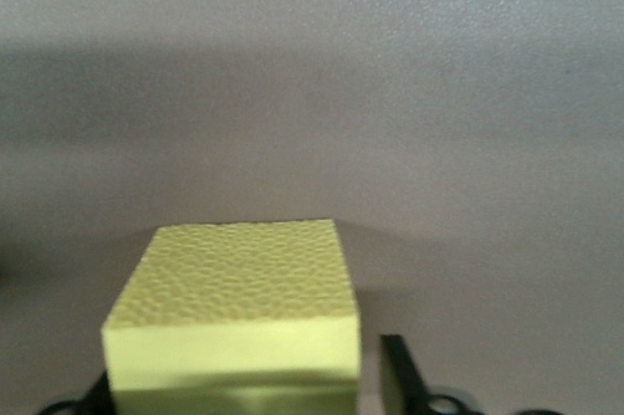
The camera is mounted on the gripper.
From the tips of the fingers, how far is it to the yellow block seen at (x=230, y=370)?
roughly 5.5 cm

